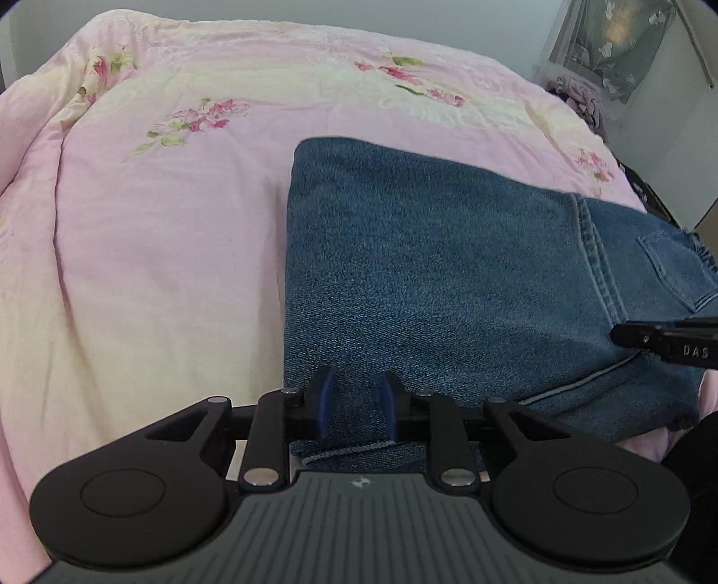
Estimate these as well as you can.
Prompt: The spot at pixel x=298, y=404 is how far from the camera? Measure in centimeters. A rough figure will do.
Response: About 10 centimeters.

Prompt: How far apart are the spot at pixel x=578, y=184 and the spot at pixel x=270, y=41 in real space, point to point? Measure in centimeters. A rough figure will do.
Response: Close to 60 centimeters.

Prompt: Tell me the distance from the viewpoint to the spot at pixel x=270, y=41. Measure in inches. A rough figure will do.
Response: Looks like 19 inches.

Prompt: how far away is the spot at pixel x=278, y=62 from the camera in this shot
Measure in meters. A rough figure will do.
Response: Its depth is about 0.43 meters.

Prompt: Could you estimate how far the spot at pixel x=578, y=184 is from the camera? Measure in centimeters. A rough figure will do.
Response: About 37 centimeters.

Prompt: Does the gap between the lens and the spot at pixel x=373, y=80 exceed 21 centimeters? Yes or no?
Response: Yes.

